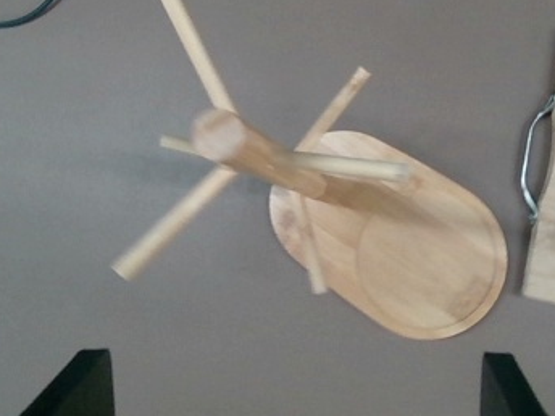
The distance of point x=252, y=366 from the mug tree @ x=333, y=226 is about 144 millimeters.
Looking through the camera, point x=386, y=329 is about 550 millimeters away.
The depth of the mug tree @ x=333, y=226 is 555 millimeters.
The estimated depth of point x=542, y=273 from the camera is 508 millimeters.
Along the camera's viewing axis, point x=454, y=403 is 535 millimeters out.
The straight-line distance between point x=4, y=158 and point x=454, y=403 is 481 millimeters.
